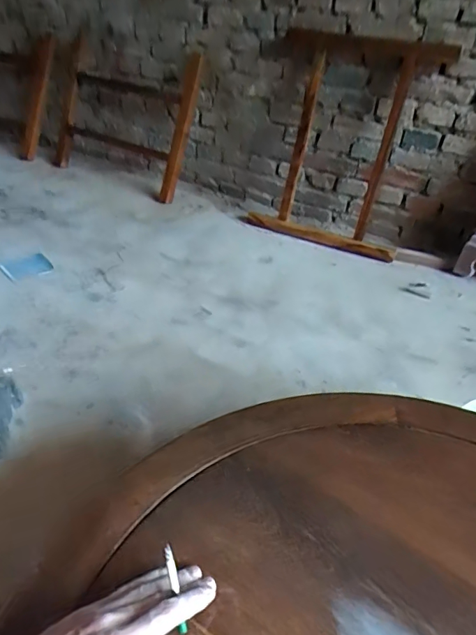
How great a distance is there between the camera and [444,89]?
1.288 meters

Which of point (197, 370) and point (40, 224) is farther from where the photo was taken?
point (40, 224)

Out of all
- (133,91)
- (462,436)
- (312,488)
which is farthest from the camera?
(133,91)

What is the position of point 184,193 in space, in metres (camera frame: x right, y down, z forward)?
(-0.214, -0.497, 1.817)

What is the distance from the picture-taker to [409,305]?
125.0 cm

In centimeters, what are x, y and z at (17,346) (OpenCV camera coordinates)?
(-50.9, 6.7, 104.8)

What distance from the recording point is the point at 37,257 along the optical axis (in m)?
1.321

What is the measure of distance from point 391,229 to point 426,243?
13.0 centimetres

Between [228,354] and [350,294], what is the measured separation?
17.29 inches

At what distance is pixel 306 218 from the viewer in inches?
65.59

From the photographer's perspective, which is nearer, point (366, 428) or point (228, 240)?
point (366, 428)

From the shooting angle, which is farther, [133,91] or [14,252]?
[133,91]

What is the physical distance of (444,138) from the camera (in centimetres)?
136.0

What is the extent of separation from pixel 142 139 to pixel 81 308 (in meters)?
1.291

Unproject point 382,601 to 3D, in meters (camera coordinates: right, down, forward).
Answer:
(0.132, 0.261, 0.416)

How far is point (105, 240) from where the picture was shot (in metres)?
1.495

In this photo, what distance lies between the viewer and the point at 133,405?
3.040 feet

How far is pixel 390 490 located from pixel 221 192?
149.2 centimetres

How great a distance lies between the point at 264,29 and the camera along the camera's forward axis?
4.600ft

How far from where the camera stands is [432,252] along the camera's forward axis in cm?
147.2

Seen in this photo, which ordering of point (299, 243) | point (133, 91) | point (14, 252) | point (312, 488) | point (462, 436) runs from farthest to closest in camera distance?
point (133, 91) → point (299, 243) → point (14, 252) → point (462, 436) → point (312, 488)

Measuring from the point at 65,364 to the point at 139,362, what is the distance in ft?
0.520

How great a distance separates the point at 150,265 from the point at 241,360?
42.6 centimetres
